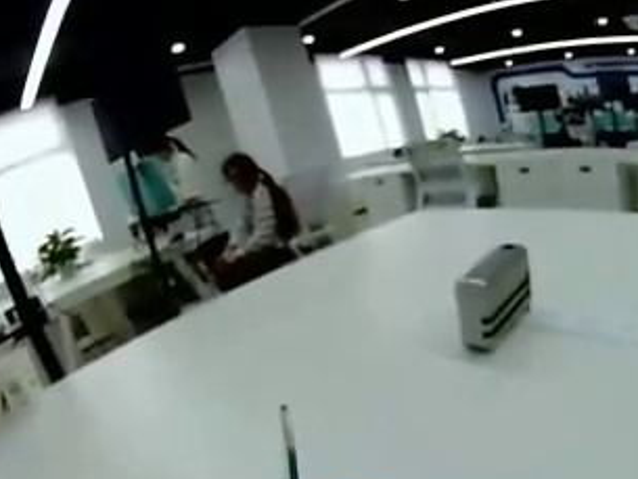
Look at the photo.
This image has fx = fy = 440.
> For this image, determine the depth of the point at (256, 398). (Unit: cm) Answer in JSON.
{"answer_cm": 37.8}
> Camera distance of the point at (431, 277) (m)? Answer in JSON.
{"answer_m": 0.603}
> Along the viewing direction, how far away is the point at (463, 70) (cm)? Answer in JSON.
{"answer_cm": 670.2}
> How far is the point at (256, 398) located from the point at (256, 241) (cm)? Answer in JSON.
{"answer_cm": 190.8}
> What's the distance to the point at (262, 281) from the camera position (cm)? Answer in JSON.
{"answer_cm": 81.7}
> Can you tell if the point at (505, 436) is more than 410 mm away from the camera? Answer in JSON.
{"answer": false}
